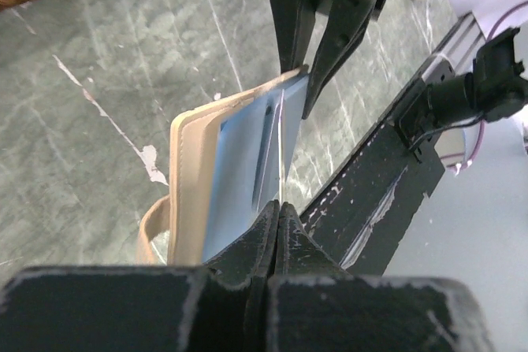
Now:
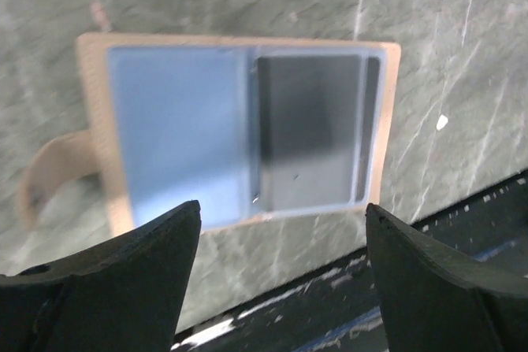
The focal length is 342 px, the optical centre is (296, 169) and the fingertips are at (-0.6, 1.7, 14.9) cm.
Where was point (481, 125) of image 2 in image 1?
[334, 99]
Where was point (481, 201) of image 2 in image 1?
[367, 146]
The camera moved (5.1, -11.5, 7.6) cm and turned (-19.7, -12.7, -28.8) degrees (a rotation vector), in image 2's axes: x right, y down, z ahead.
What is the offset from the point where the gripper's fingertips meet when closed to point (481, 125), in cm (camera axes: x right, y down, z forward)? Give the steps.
In image 1: (334, 99)
Lens distortion: small
Without the rotation = (334, 99) rotated by (19.7, 12.7, 28.8) degrees = (491, 13)
Parallax in y = 13 - 125 = -112 px
Pixels from centre = 13 - 169 = -156 px
Depth = (focal length * move down - pixels from centre * move ahead) / parallax = (342 * (-11.5) - (-156) * 7.6) / (-112) = (-3933 - (-1185.6)) / (-112) = -2747.4 / (-112) = 24.5 cm
Right of the camera ≈ 13.4 cm
Down from the camera ≈ -3.2 cm
Offset = (right, down, depth) - fingertips = (13.4, -3.2, 24.5) - (-0.6, 1.7, 14.9) = (14.0, -4.9, 9.6) cm
Between the fingers? no
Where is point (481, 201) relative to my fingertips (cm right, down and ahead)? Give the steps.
In image 1: (367, 146)
Lens distortion: small
Without the rotation = (367, 146) rotated by (19.7, 12.7, 28.8) degrees = (491, 84)
Parallax in y = 84 - 201 = -117 px
Pixels from centre = 84 - 169 = -85 px
Depth = (focal length * move down - pixels from centre * move ahead) / parallax = (342 * (-11.5) - (-85) * 7.6) / (-117) = (-3933 - (-646)) / (-117) = -3287 / (-117) = 28.1 cm
Right of the camera ≈ 15.4 cm
Down from the camera ≈ 2.6 cm
Offset = (right, down, depth) - fingertips = (15.4, 2.6, 28.1) - (-0.6, 1.7, 14.9) = (16.0, 0.9, 13.2) cm
Between the fingers? no
